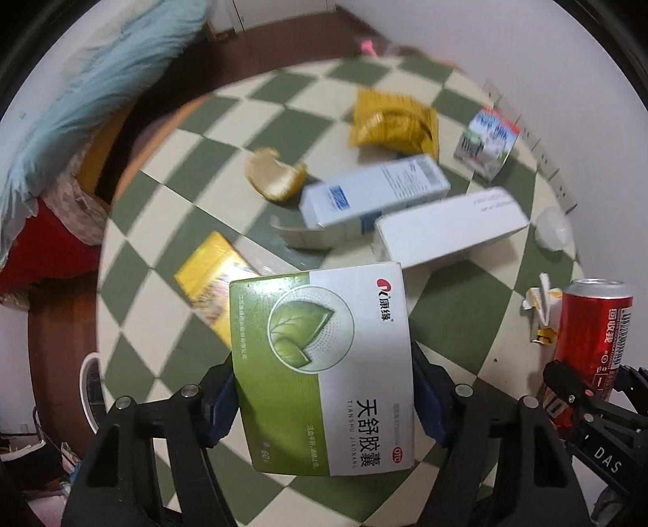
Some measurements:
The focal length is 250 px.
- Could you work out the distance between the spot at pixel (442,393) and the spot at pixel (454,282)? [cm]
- roughly 12.2 centimetres
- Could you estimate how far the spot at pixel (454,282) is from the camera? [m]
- Looks like 0.172 metres.
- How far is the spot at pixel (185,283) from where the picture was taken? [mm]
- 181 millimetres or so.
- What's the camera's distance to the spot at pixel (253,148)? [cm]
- The depth is 22.6 centimetres.
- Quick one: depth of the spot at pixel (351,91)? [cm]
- That's 23.8 centimetres.
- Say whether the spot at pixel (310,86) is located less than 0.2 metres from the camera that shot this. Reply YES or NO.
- NO.
